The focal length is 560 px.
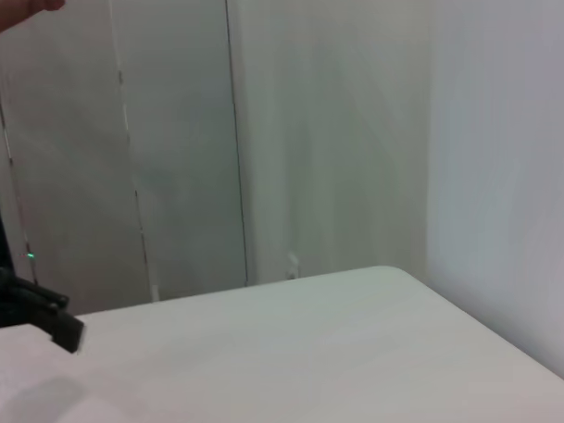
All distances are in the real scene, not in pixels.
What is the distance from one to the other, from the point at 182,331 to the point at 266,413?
0.172m

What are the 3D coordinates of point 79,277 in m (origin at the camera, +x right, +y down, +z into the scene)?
(-0.688, 0.223, 1.929)

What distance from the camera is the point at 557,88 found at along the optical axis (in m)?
0.498

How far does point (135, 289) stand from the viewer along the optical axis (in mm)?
1981

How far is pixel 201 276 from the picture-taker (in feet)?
6.558

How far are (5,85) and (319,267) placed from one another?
3.766 ft

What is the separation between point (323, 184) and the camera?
1.106 m

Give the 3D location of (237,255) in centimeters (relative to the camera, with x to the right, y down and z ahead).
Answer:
(-15.7, 15.4, 198.3)

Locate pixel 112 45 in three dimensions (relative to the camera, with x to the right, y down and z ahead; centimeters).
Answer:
(-51.0, -50.0, 171.1)

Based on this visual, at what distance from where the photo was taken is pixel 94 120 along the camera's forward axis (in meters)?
1.778

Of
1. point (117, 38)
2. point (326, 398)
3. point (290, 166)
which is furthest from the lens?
point (117, 38)

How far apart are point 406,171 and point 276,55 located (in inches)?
24.37

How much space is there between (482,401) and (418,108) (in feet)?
1.246

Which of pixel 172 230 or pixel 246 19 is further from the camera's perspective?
pixel 172 230

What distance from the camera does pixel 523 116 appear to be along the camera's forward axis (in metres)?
0.542

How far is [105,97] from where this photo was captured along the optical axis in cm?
175.9

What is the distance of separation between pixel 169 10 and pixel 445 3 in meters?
1.243

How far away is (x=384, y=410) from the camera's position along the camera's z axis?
0.481 metres

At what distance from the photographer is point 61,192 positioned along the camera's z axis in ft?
6.014

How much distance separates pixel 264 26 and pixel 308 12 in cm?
31.6

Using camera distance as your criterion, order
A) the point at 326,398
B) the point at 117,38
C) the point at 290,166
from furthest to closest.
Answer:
the point at 117,38 → the point at 290,166 → the point at 326,398

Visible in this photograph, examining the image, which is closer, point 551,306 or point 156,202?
point 551,306

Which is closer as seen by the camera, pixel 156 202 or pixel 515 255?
pixel 515 255
